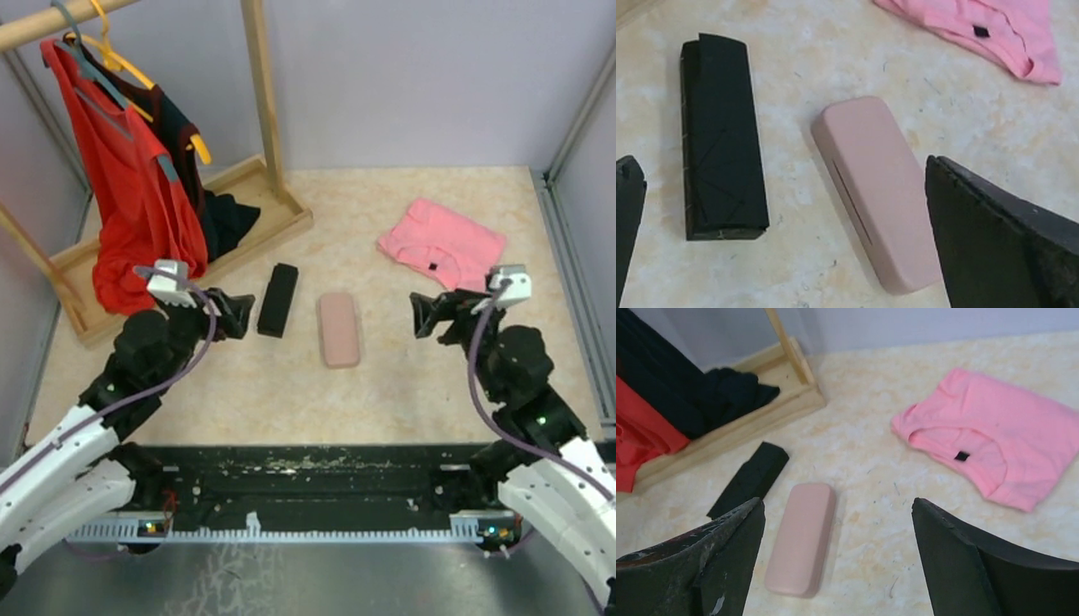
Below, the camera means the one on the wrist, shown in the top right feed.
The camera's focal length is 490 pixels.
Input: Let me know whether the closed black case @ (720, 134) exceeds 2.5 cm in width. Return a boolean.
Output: true
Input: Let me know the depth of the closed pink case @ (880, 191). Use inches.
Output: 15.2 in from the camera.
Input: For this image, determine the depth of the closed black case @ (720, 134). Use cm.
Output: Depth: 35.4 cm.
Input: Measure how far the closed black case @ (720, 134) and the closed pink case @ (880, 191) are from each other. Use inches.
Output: About 5.3 in apart.
